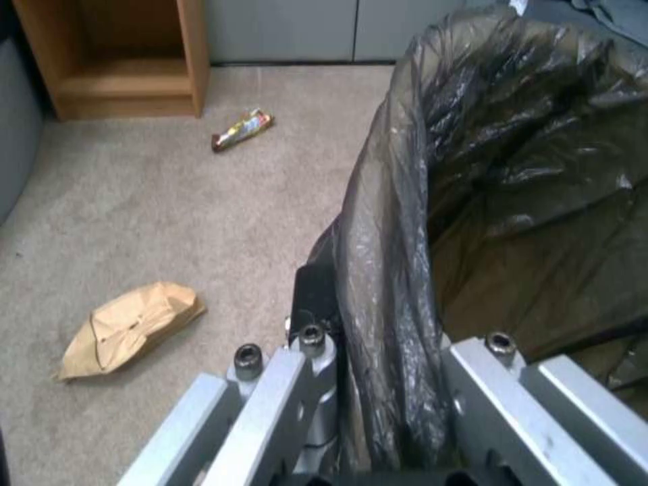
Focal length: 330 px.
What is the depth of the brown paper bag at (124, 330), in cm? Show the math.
Actual size ~ 9.7 cm
Endpoints: (107, 302), (140, 354)
Size in pixels = sqrt((140 - 107)**2 + (354 - 302)**2) = 62 px
Distance = focal length * actual size / size in pixels = 330 * 9.7 / 62 = 51.6 cm
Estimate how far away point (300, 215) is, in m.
0.785
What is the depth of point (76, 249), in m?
0.662
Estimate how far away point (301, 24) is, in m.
1.212
